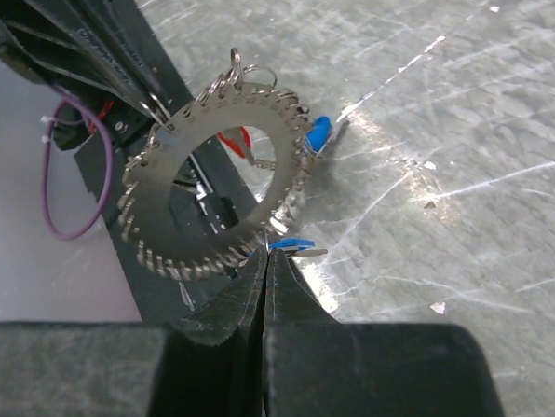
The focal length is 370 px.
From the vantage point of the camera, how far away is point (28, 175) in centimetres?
48.1

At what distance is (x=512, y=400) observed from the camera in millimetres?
225

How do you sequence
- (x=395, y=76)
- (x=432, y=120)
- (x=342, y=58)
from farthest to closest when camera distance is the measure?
1. (x=342, y=58)
2. (x=395, y=76)
3. (x=432, y=120)

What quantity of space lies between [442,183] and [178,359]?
10.92 inches

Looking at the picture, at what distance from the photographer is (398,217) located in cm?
28.3

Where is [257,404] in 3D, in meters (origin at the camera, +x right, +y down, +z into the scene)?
(-0.004, 0.037, 0.069)

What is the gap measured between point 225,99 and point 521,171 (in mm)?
212

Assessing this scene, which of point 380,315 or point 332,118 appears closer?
point 380,315

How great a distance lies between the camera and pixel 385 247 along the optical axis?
28.1cm

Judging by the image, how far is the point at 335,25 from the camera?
0.353 metres

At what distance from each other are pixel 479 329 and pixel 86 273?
1.225 feet

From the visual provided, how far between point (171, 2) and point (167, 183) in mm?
366

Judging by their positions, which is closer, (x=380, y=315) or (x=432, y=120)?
(x=380, y=315)

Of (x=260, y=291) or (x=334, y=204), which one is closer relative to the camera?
(x=260, y=291)

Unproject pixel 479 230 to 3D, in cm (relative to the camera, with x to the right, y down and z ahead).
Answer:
(14.4, 1.6, 25.7)

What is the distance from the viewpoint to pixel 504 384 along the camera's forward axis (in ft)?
0.750

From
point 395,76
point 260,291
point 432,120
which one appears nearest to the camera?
point 260,291

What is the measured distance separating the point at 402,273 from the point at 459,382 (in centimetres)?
25.5

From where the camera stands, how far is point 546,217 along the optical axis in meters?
0.243

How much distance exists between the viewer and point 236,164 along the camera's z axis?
358 millimetres

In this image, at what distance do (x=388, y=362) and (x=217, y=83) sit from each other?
186 millimetres

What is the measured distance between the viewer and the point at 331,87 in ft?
1.108

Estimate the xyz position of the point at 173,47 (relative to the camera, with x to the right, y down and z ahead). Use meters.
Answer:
(-0.125, -0.194, 0.441)
